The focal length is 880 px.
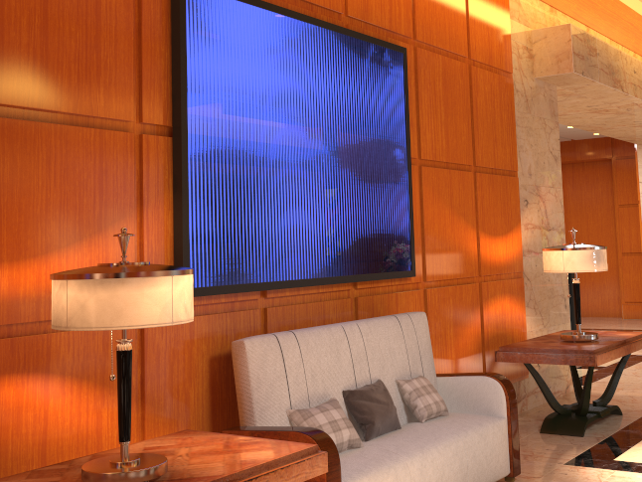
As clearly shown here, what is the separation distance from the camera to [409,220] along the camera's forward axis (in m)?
5.48

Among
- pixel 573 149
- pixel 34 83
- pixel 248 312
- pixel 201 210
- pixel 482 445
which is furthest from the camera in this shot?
pixel 573 149

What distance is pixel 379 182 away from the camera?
521 centimetres

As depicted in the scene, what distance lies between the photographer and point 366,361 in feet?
15.1

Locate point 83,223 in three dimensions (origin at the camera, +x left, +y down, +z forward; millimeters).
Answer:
(938, -75, 3556)

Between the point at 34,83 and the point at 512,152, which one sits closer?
the point at 34,83

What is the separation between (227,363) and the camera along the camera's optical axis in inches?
165

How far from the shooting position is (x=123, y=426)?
2.94 meters

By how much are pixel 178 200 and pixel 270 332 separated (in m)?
0.91

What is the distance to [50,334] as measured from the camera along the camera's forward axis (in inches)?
135

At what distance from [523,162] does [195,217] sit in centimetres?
394

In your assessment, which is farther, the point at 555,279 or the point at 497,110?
the point at 555,279

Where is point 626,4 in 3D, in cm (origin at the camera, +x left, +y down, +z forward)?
(-353, -272, 980)

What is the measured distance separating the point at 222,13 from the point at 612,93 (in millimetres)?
5400

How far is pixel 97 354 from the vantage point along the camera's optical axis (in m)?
3.61

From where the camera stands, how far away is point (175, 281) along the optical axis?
2.84 meters

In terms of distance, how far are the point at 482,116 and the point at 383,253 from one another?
1.83 meters

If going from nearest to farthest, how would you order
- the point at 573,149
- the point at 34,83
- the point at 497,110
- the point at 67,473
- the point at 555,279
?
the point at 67,473, the point at 34,83, the point at 497,110, the point at 555,279, the point at 573,149

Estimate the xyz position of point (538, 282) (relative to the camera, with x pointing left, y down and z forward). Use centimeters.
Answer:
(-181, 35, 731)

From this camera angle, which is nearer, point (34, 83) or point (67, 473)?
point (67, 473)

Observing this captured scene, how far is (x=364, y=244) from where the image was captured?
16.6 feet

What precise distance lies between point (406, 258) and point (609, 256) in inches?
412

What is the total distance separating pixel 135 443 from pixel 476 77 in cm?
401
